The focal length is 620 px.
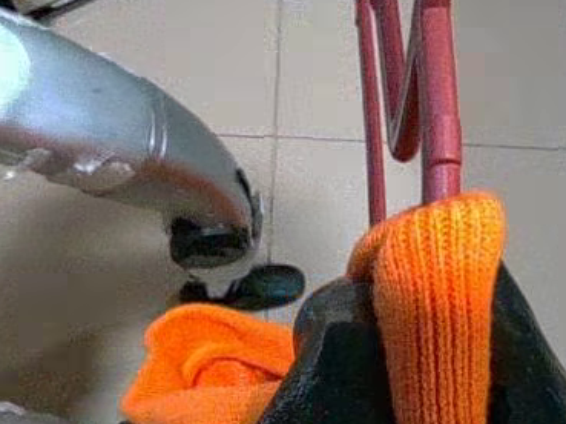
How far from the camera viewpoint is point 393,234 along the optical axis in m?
0.065

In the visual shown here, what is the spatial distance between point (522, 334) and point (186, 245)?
0.541m

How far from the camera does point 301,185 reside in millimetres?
983

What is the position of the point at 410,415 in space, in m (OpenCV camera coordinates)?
(0.013, 0.020, 0.059)

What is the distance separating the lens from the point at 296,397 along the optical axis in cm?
6.7

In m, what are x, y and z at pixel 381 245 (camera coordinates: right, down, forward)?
(0.011, 0.004, 0.068)

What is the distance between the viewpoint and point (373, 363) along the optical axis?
2.67 inches

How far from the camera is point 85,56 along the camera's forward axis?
434 millimetres

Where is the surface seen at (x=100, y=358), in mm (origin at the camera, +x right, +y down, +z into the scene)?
(-259, 213, 912)

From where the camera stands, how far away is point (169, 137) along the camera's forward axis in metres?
0.480

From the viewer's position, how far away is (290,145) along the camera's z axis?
3.324 ft

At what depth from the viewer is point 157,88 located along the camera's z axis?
0.488m

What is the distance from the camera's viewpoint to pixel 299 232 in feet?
3.122
